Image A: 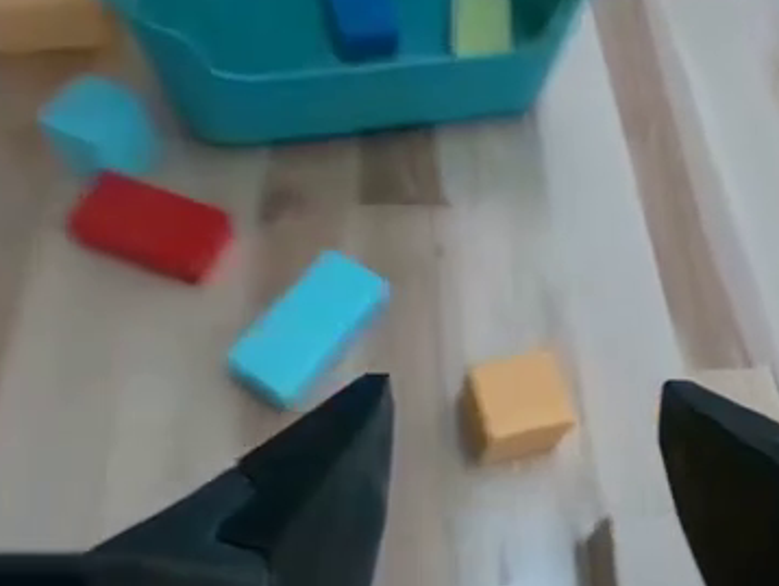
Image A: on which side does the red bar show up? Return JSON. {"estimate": "left"}
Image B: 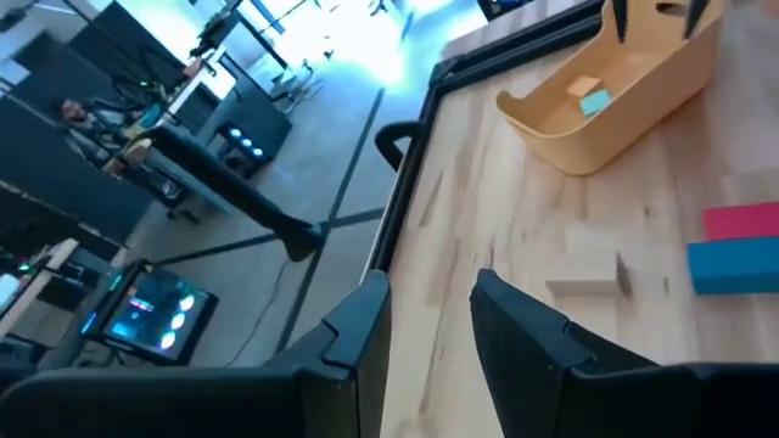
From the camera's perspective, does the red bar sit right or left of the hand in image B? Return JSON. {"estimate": "right"}
